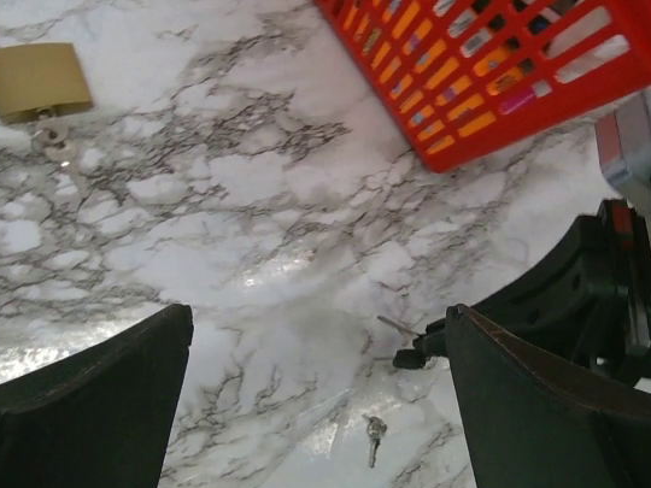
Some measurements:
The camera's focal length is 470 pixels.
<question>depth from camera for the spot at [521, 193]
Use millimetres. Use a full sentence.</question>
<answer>The spot at [521, 193] appears at a camera distance of 460 millimetres.</answer>
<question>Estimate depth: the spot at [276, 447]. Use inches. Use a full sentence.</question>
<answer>The spot at [276, 447] has a depth from the camera of 13.0 inches.</answer>
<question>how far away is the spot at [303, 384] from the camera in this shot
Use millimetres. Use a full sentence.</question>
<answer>The camera sees the spot at [303, 384] at a depth of 346 millimetres.</answer>
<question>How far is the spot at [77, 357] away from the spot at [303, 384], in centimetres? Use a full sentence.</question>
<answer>Going straight from the spot at [77, 357] to the spot at [303, 384] covers 25.9 centimetres.</answer>
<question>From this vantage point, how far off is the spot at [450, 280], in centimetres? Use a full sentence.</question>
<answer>Looking through the camera, the spot at [450, 280] is about 41.0 centimetres away.</answer>
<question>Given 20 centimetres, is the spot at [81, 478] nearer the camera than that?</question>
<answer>yes</answer>
